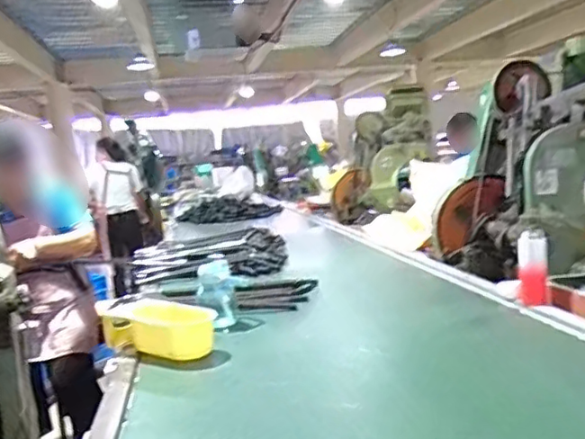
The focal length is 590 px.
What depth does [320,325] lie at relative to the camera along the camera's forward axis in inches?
61.79

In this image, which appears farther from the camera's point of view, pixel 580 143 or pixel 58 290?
pixel 58 290

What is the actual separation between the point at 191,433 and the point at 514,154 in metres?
1.54

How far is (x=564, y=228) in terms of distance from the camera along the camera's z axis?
200.1 cm

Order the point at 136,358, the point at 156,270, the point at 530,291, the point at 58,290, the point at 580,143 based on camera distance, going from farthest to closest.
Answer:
1. the point at 156,270
2. the point at 58,290
3. the point at 580,143
4. the point at 530,291
5. the point at 136,358

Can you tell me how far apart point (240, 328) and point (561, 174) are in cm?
122.3

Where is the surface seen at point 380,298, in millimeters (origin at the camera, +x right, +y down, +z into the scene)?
(244, 219, 1640)

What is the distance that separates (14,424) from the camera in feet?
5.23

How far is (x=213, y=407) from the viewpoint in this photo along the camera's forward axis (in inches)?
43.56

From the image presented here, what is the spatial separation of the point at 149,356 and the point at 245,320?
355 millimetres

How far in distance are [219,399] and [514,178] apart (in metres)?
1.39

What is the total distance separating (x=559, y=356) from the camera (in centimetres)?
123.8

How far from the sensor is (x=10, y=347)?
154.3 cm

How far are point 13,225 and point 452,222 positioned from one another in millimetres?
1602

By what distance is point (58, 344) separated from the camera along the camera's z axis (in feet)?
7.27

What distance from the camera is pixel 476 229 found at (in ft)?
7.32

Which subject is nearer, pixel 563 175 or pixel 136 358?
pixel 136 358

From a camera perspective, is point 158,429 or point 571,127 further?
point 571,127

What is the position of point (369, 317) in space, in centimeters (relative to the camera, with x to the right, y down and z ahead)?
(20.2, 25.6, 154.9)

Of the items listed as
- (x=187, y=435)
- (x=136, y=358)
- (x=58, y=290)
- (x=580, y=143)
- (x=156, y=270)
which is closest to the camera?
(x=187, y=435)

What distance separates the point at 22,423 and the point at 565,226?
1.79m

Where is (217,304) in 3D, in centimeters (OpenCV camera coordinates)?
(-22.1, 25.0, 173.9)

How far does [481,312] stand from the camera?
1.57m
